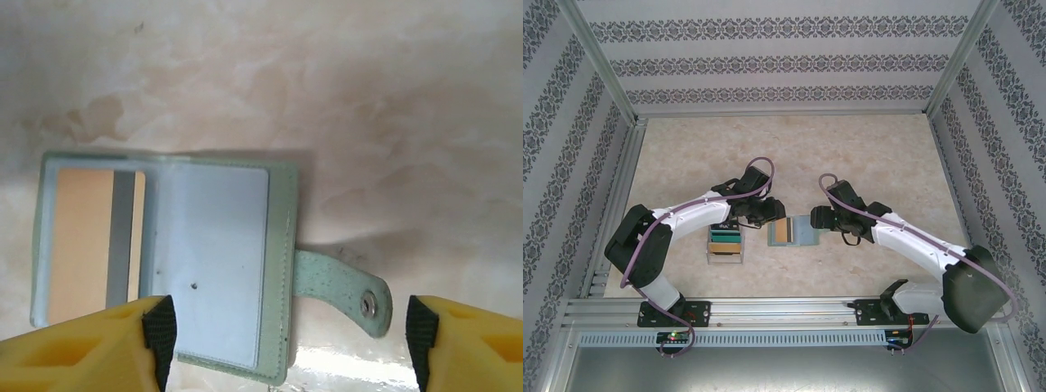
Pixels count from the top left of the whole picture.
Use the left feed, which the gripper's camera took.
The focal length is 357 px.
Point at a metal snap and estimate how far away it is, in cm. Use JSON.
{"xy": [370, 302], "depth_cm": 14.6}
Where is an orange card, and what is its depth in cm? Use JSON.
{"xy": [82, 231], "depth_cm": 19.4}
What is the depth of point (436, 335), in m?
0.076
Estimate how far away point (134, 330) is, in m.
0.073
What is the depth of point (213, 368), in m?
0.180
